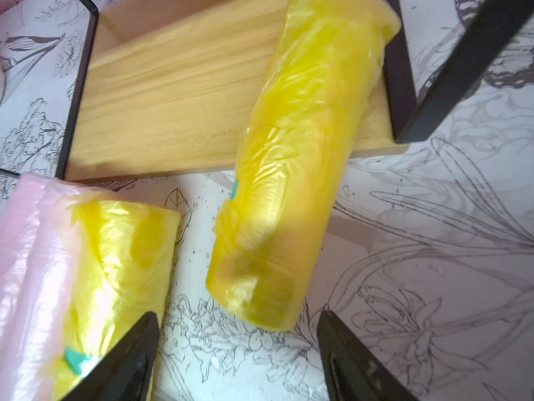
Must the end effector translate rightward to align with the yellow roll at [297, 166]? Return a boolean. true
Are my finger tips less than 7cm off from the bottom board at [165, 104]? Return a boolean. false
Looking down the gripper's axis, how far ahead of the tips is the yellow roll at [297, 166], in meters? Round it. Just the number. 0.03
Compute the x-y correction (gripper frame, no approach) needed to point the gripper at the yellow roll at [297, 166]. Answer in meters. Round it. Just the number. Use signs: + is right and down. [0.03, -0.06]
